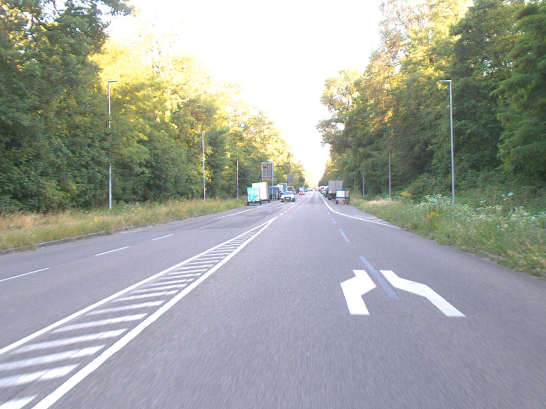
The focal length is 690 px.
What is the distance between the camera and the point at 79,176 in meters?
41.7

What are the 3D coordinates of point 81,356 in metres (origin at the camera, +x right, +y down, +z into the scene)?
(-1.82, 1.38, 6.78)

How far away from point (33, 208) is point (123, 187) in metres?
14.7

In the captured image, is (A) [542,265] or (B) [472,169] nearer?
(A) [542,265]

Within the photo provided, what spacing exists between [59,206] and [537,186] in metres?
25.2

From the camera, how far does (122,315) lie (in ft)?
29.6

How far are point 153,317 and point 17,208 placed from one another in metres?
29.4

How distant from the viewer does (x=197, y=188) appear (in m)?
74.5

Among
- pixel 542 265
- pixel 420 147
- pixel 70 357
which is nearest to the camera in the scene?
pixel 70 357

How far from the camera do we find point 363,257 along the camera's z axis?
669 inches

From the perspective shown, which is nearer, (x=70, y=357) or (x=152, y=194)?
(x=70, y=357)

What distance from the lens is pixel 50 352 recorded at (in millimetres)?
7134

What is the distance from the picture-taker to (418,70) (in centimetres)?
7606

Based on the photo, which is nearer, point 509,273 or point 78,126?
point 509,273

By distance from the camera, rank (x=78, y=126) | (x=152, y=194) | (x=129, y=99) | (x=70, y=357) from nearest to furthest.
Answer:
(x=70, y=357), (x=78, y=126), (x=129, y=99), (x=152, y=194)

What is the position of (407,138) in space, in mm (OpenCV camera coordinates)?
(14919, -7010, 75809)

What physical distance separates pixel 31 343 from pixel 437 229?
19416 millimetres

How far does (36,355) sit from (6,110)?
24.3 m

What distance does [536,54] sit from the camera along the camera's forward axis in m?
28.3

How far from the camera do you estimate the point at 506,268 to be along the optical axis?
1451 centimetres

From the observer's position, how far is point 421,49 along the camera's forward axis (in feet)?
223

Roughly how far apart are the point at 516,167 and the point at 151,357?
30.2 meters

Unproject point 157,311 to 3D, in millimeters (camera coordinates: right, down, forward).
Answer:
(-1517, 1343, 9264)
